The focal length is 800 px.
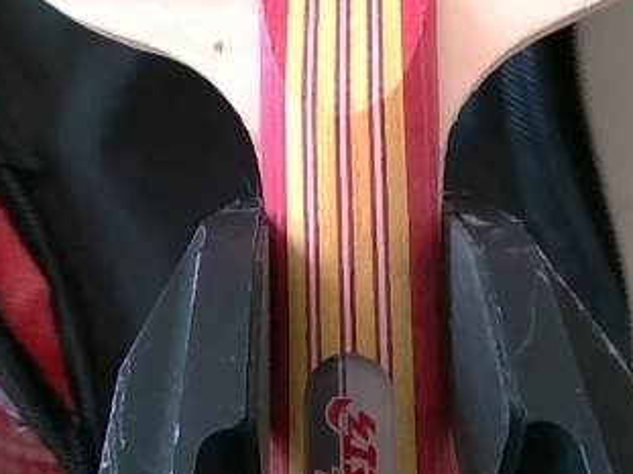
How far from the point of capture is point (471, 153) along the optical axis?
0.19 meters

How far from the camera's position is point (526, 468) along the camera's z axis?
0.286ft

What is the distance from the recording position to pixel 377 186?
11.8cm

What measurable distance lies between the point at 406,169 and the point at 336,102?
14 mm

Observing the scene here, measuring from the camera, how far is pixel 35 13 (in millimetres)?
207

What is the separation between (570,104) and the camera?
7.60 inches

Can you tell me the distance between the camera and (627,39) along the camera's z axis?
194 mm

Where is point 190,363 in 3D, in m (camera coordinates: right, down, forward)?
(-0.014, 0.014, 0.089)

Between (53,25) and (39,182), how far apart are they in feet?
0.14

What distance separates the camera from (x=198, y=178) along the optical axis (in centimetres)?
19.7

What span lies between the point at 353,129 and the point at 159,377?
4.8cm

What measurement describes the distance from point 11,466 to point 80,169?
0.243 feet

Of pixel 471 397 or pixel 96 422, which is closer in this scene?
pixel 471 397

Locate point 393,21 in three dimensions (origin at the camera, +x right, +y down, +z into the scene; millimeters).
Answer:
(12, -33, 120)

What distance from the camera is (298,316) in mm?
117

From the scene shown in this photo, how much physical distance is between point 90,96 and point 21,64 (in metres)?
0.02

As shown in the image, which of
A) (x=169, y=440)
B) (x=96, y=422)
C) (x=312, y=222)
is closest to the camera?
(x=169, y=440)

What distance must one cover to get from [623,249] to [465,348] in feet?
0.32

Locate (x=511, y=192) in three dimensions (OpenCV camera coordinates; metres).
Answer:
(0.047, -0.011, 0.193)

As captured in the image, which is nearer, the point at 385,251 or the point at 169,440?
the point at 169,440

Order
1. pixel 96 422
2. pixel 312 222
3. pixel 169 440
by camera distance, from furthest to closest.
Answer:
pixel 96 422 > pixel 312 222 > pixel 169 440

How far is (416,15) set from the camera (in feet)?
0.39

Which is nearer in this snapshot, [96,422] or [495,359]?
[495,359]
